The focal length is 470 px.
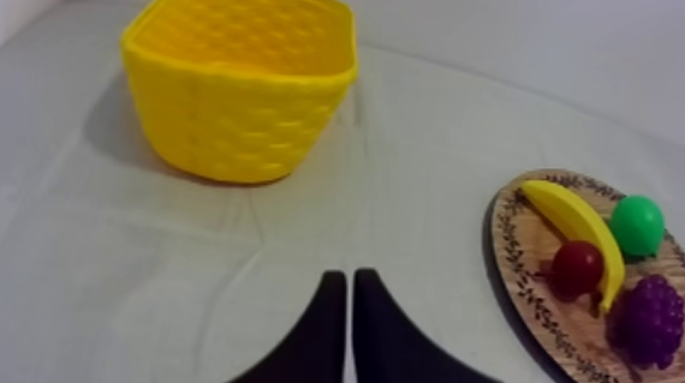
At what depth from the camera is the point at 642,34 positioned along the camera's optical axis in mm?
645

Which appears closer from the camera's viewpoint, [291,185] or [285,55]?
[291,185]

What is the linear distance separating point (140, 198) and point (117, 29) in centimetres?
35.4

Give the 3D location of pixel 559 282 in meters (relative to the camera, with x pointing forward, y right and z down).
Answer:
(0.373, 0.191, 0.080)

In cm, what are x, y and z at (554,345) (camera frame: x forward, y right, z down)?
(32.4, 16.7, 12.0)

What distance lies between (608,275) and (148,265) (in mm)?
396

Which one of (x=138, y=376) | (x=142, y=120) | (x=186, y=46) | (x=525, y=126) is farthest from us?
(x=525, y=126)

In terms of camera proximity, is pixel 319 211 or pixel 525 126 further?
pixel 525 126

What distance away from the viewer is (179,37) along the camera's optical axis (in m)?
0.453

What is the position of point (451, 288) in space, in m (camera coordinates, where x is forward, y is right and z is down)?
(0.364, 0.088, 0.078)

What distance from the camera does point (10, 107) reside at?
406 millimetres

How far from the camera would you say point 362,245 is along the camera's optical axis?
1.247ft

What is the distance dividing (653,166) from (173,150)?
0.709m

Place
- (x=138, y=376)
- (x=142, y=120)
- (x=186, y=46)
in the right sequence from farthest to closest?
1. (x=186, y=46)
2. (x=142, y=120)
3. (x=138, y=376)

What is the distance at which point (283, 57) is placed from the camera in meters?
0.528

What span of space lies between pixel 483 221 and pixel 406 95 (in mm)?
232

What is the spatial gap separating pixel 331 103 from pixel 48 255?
24.8cm

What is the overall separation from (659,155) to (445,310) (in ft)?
2.016

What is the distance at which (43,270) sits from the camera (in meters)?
0.283

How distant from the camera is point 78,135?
1.311 ft

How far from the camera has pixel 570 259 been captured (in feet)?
1.209

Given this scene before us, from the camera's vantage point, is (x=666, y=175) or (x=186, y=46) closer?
(x=186, y=46)

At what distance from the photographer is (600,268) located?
1.185 feet
